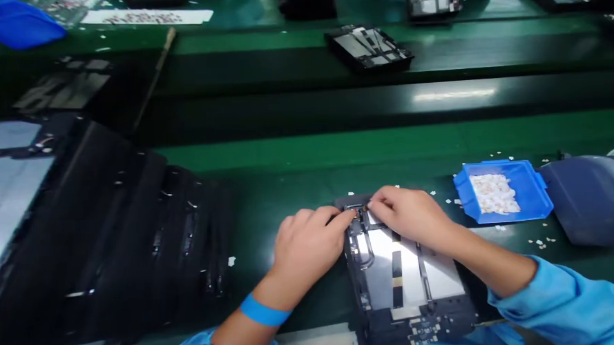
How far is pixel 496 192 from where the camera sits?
0.331m

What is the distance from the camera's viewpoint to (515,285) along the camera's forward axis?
0.174m

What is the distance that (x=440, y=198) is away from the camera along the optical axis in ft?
1.182

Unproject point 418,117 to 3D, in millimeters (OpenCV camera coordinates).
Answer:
(325, -218, 618)

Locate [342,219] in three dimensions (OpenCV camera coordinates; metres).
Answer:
(0.048, 0.087, 0.298)

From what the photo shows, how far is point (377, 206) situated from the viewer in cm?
29.9

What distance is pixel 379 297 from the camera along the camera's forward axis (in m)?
0.258

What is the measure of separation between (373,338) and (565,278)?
9.90 inches

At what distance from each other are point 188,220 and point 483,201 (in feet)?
1.550

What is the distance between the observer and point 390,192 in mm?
286

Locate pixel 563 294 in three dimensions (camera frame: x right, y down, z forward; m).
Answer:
(0.256, 0.164, 0.141)

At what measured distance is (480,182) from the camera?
1.150ft

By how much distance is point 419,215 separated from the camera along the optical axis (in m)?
0.241

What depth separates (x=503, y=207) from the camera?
318 millimetres
